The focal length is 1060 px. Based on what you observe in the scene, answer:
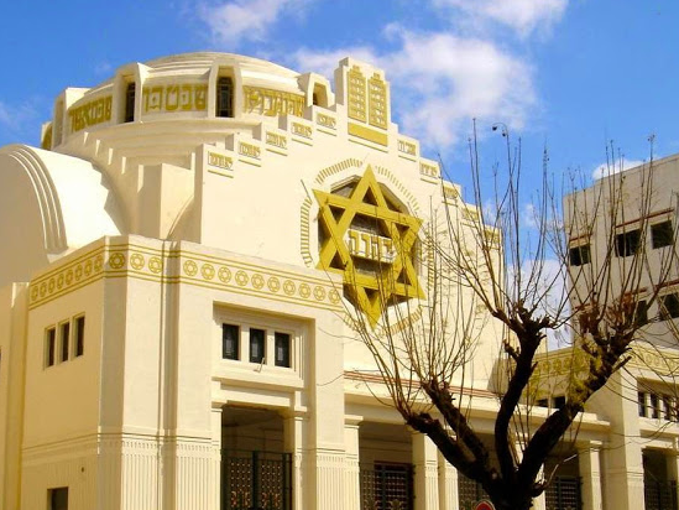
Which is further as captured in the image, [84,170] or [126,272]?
[84,170]

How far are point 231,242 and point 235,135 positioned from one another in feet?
8.60

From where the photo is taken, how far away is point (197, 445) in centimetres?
1871

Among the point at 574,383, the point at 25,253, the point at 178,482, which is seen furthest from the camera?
the point at 25,253

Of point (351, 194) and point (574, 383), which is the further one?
point (351, 194)

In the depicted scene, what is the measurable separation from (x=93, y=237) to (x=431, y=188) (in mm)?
8998

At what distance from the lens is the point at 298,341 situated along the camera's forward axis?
21.2m

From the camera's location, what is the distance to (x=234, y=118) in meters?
29.1

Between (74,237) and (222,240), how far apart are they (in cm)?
331

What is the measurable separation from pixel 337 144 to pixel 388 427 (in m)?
7.10

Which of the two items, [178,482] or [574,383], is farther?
[178,482]

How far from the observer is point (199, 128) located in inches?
1129

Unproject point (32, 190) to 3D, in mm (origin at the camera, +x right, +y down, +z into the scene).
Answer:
(-7245, -1534, 25127)

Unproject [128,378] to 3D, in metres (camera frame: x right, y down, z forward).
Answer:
(-3.65, 2.12, 18.32)

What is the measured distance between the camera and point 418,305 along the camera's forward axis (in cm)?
2634

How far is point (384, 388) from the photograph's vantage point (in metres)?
22.8

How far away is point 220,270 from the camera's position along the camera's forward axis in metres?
20.0

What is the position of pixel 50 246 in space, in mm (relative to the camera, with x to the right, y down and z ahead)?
(-6440, -179, 23655)

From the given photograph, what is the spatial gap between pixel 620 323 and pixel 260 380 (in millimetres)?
7765

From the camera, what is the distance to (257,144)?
81.3 ft

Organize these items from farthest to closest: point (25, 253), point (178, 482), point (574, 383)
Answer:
point (25, 253) → point (178, 482) → point (574, 383)

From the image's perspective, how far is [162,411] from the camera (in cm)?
1861

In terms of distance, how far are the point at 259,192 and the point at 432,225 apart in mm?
5015
